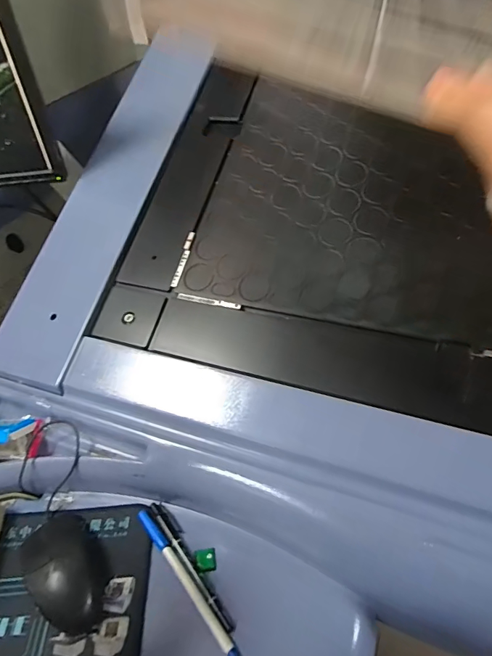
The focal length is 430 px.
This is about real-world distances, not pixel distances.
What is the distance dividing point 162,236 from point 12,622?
17.01 inches

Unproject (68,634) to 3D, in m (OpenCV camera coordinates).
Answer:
(-0.160, 0.277, 0.391)

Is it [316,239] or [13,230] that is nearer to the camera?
[316,239]

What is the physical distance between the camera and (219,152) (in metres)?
0.585

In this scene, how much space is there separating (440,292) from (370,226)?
0.107 m

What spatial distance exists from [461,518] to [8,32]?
2.418ft

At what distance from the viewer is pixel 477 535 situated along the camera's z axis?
40.7 cm

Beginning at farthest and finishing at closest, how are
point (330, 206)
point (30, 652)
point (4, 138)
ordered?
point (4, 138)
point (330, 206)
point (30, 652)

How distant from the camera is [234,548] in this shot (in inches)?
17.44

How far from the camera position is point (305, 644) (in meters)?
0.395

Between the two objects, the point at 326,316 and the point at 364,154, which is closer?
the point at 326,316

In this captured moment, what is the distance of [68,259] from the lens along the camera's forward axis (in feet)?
2.040

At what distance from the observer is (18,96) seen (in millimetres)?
547

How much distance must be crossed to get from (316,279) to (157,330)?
191mm

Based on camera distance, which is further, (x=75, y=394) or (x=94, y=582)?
(x=75, y=394)

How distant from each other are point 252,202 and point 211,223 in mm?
58

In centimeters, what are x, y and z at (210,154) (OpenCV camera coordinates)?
(-4.8, -23.5, 58.7)

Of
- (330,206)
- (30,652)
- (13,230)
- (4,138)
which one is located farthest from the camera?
(13,230)

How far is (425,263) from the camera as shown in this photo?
0.448 m

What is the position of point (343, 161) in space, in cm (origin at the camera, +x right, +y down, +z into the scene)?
(12.0, -20.4, 53.0)

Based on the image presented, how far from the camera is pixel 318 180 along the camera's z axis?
0.526m

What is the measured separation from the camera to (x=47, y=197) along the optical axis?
921 millimetres

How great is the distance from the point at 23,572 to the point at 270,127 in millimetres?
585
